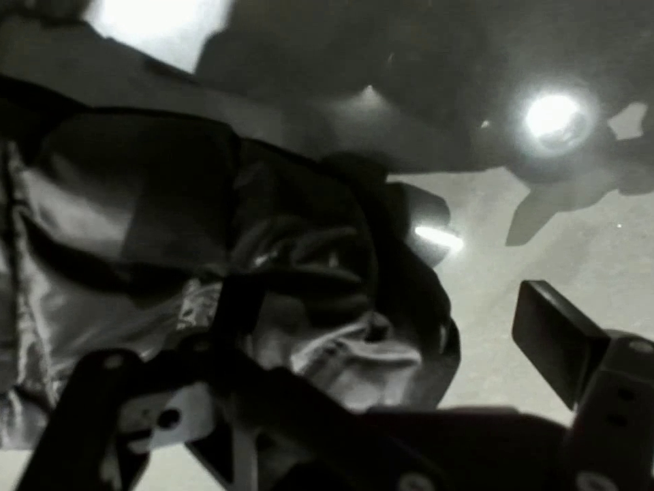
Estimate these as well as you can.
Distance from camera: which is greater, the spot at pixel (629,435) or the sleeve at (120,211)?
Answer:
The sleeve at (120,211) is farther.
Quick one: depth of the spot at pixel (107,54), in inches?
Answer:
It's roughly 5.3 in from the lens.
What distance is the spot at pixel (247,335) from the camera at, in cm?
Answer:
Somewhere near 14.0 cm.
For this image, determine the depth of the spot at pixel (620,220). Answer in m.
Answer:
I'd say 0.200 m.
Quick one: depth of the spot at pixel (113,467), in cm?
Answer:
Maybe 8.2 cm.
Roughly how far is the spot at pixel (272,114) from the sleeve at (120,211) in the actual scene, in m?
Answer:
approx 0.054 m
